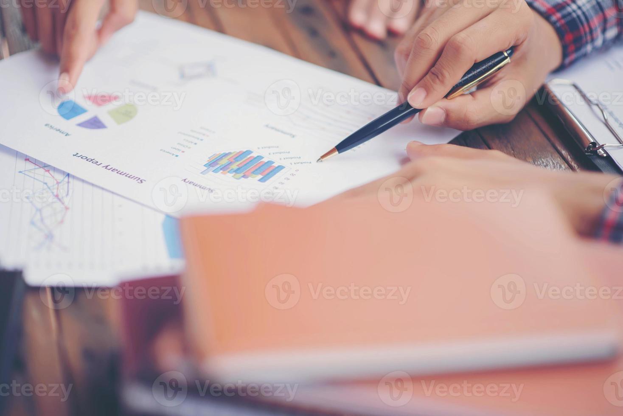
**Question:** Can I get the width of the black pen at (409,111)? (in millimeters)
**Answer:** My estimate is 10 millimeters.

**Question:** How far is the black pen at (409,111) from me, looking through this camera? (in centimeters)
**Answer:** I'd estimate 43.8 centimeters.

